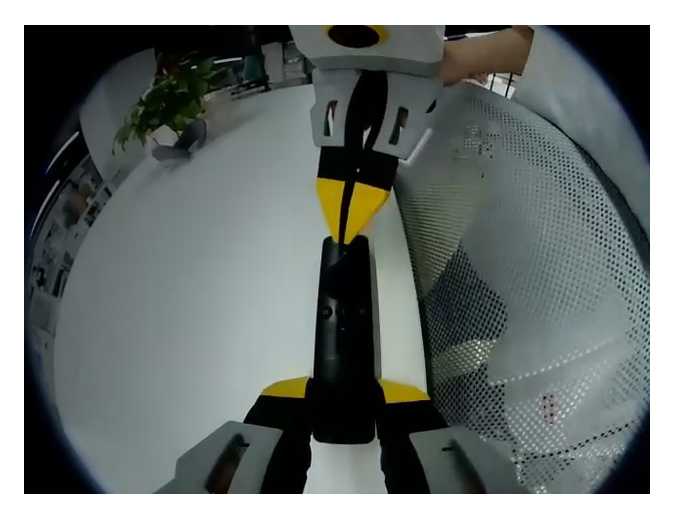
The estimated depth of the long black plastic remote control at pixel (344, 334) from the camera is five inches.
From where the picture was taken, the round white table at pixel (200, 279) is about six inches away.
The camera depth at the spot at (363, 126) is four inches.
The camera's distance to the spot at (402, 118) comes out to four inches.
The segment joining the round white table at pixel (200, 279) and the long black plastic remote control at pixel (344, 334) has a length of six inches.
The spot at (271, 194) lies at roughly nine inches from the camera.
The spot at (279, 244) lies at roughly seven inches from the camera.
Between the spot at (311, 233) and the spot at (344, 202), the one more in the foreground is the spot at (344, 202).
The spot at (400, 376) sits five inches from the camera.
